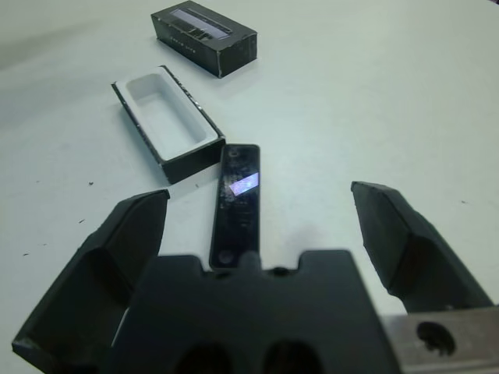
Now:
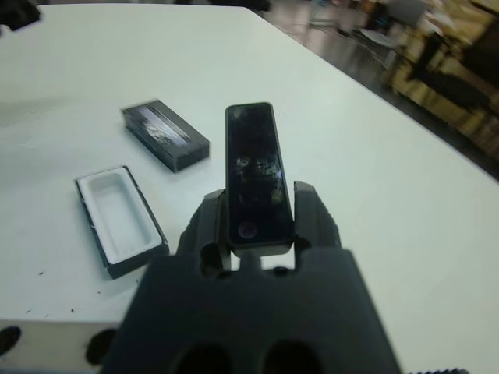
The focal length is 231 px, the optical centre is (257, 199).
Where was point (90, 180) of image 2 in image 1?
[127, 82]
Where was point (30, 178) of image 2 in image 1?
[67, 97]
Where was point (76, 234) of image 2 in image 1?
[123, 144]
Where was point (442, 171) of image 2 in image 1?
out of view
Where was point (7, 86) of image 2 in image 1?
[35, 24]
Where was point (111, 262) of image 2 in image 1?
[165, 159]
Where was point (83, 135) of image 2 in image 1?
[115, 52]
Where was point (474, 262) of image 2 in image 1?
out of view
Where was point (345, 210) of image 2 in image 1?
[443, 100]
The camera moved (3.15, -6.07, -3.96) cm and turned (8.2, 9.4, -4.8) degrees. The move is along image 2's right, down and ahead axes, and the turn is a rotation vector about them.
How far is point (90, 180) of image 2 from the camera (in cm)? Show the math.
In image 1: (127, 82)
Lens distortion: small
Without the rotation = (127, 82) rotated by (-8.2, -9.4, 4.8) degrees = (93, 99)
Disparity in y = 99 - 180 = -81 px
Pixels from centre = 99 - 199 = -100 px
Depth = (focal length * move down - pixels from centre * move ahead) / disparity = (231 * (-6.07) - (-100) * (-3.96)) / (-81) = (-1402.17 - 396) / (-81) = -1798.17 / (-81) = 22.2 cm
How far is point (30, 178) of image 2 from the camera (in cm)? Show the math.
In image 1: (67, 97)
Lens distortion: small
Without the rotation = (67, 97) rotated by (-8.2, -9.4, 4.8) degrees = (18, 103)
Disparity in y = 103 - 178 = -75 px
Pixels from centre = 103 - 199 = -96 px
Depth = (focal length * move down - pixels from centre * move ahead) / disparity = (231 * (-6.07) - (-96) * (-3.96)) / (-75) = (-1402.17 - 380.16) / (-75) = -1782.33 / (-75) = 23.8 cm
